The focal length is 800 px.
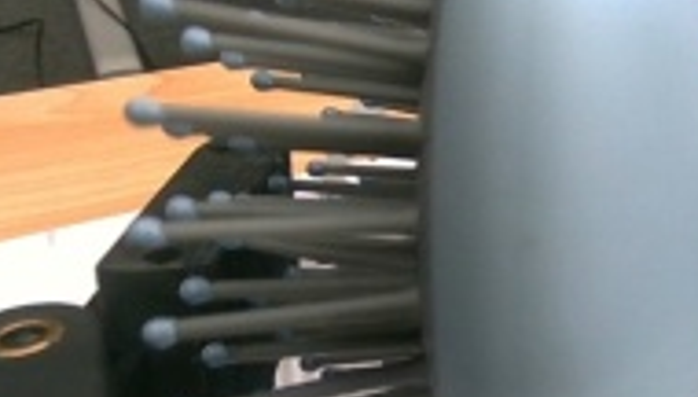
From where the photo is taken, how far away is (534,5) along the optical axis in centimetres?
6.5

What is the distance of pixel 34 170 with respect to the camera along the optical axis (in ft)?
1.094

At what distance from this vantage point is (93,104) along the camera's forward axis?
0.363 m

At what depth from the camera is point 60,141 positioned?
346 millimetres

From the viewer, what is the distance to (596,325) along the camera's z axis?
0.229ft

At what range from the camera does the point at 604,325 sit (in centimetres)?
7.0

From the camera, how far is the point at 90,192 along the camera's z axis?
32.7 cm

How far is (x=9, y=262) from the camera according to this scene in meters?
0.280

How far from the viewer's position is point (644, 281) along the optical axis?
6.9 centimetres
